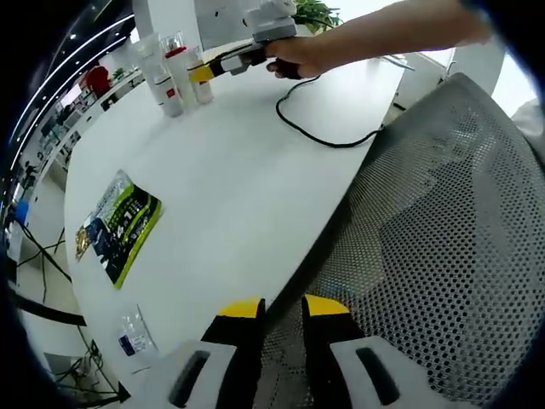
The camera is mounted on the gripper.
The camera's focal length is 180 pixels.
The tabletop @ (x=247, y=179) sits 0.176 meters from the camera.
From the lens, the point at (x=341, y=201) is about 0.163 meters away.
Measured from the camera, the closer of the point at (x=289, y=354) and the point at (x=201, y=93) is the point at (x=289, y=354).
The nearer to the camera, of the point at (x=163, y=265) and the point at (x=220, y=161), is the point at (x=163, y=265).
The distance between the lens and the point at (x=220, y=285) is 0.130 meters.
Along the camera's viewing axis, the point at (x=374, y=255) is 0.129 meters out.
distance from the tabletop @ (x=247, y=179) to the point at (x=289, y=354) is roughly 0.162 meters
